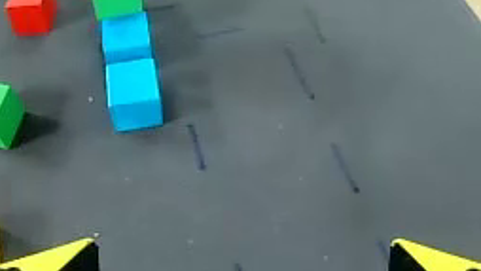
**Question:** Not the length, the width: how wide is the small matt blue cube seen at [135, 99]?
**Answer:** About 2.9 cm

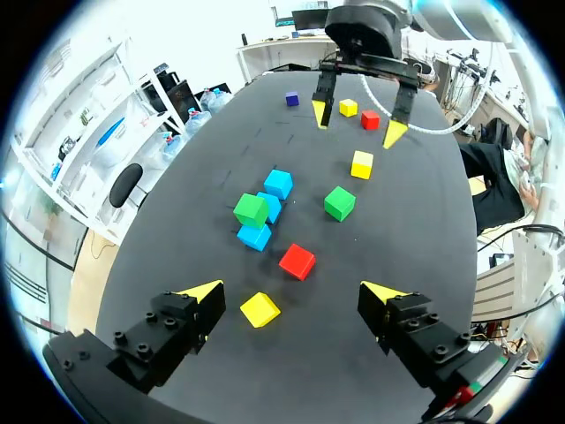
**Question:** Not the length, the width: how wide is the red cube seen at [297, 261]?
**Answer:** About 3.3 cm

